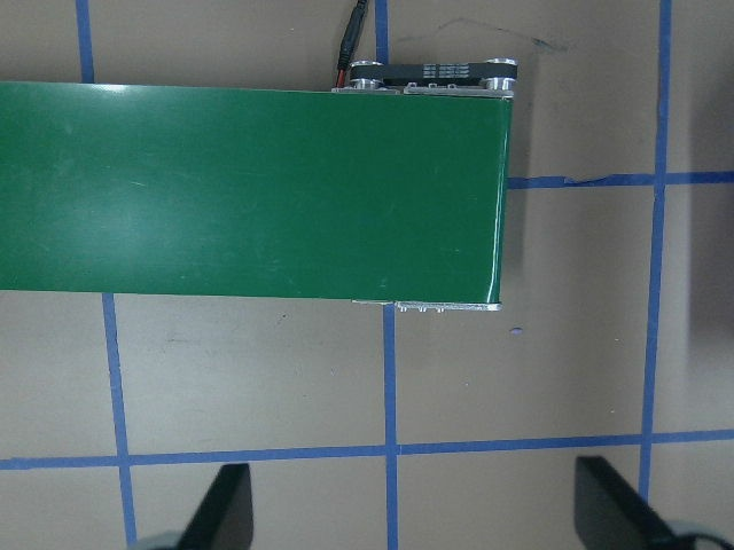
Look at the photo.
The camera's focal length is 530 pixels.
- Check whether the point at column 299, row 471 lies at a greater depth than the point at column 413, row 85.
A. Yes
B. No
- A
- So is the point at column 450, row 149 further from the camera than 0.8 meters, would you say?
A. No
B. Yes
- A
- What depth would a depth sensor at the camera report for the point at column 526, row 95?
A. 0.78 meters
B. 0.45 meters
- B
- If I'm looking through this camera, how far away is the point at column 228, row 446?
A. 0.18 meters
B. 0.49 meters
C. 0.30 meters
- B
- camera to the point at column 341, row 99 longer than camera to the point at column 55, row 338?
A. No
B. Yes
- A
